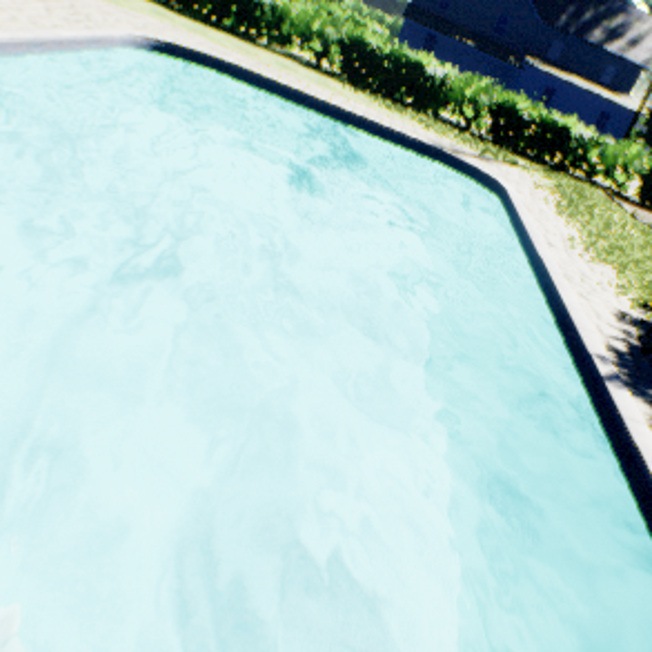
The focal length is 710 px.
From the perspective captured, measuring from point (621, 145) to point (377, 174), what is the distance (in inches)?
461

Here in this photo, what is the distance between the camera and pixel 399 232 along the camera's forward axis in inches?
830

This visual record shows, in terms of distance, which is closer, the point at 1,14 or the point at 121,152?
the point at 1,14

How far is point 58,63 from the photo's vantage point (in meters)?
15.2

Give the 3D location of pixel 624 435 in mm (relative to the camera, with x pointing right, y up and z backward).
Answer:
(3177, -1155, -7115)

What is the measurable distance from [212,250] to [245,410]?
6192mm

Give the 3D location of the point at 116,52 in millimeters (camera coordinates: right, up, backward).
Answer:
(-4658, 6337, -17766)

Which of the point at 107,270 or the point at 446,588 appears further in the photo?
the point at 107,270

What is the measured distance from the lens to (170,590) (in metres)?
6.35

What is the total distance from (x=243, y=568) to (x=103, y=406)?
2853 millimetres

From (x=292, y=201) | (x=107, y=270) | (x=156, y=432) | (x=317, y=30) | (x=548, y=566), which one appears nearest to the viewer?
(x=548, y=566)

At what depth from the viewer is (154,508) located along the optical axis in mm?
7275

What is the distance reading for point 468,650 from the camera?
6628 mm

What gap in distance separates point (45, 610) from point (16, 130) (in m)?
11.1

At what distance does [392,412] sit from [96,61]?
11.1m

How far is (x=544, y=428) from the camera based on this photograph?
9.51 meters

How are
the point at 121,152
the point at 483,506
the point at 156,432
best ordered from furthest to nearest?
the point at 121,152 → the point at 483,506 → the point at 156,432

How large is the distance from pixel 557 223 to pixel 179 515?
40.0ft

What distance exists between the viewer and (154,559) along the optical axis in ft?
21.8

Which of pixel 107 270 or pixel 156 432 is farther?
pixel 107 270

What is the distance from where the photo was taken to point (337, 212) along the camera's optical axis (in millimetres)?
21156

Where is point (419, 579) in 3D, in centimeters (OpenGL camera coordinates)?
(102, -268, -739)

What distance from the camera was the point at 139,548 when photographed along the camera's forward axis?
672 centimetres
